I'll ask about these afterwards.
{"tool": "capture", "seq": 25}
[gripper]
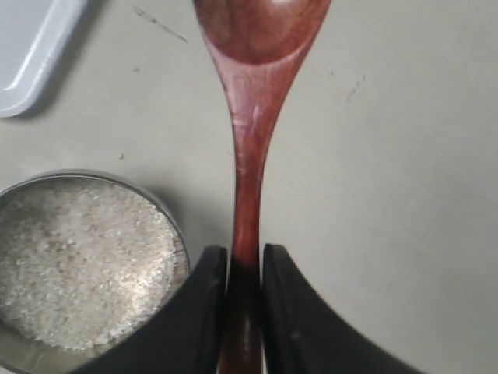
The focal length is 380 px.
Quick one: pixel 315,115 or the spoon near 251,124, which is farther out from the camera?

Pixel 315,115

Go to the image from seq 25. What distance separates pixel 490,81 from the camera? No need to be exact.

Approx. 35 cm

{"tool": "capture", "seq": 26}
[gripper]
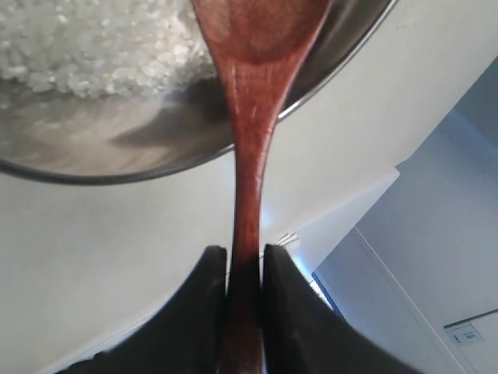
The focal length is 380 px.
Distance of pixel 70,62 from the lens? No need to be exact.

Approx. 11 cm

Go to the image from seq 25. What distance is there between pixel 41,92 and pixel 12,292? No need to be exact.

Approx. 13 cm

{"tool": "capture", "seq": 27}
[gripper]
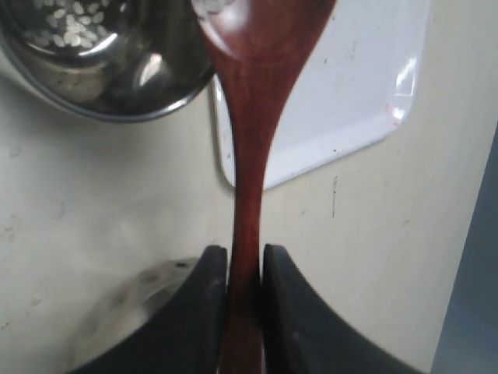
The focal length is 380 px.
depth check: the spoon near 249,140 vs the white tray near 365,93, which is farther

The white tray

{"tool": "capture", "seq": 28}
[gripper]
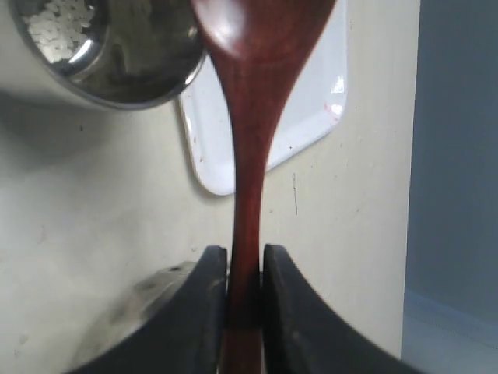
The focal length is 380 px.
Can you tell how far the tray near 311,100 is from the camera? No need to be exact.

Approx. 34 cm

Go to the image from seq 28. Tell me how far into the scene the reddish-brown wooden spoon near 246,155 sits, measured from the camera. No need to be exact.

Approx. 10 cm

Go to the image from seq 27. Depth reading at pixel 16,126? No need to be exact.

Approx. 17 cm

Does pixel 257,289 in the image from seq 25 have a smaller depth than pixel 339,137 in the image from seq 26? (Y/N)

Y

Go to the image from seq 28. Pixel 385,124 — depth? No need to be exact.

Approx. 48 cm

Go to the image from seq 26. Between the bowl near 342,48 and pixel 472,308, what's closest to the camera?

The bowl near 342,48

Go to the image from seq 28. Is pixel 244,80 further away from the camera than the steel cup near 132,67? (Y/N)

N

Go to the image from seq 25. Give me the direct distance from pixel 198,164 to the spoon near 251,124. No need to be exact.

Approx. 21 cm

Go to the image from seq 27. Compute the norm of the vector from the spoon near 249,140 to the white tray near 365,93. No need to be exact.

Approx. 23 cm

